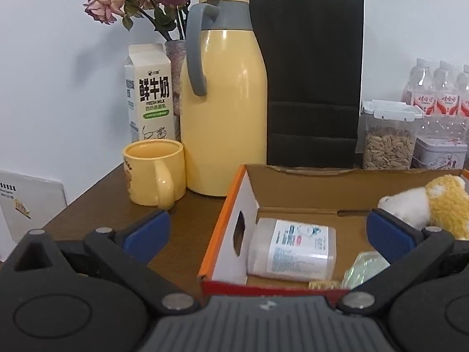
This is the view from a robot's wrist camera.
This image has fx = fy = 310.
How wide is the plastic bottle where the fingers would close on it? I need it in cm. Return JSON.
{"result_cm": 8.2}

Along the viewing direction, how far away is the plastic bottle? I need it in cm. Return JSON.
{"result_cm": 27.6}

